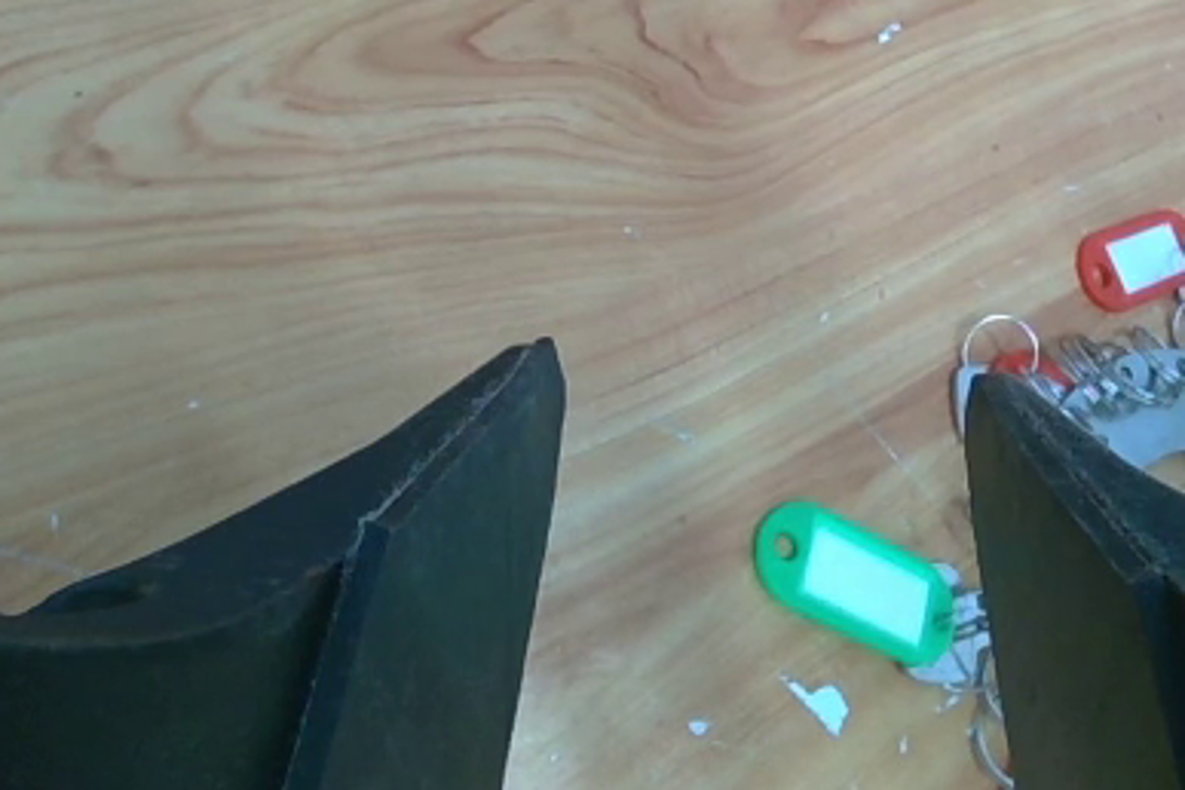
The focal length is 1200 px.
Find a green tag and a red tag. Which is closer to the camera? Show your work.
Green tag: at (858, 583), depth ~ 24.2 cm
Red tag: at (1140, 255), depth ~ 32.3 cm
Compare the depths: 24.2 < 32.3
Closer to the camera: green tag
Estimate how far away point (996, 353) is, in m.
0.289
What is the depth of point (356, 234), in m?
0.215
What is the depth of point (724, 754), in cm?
22.2
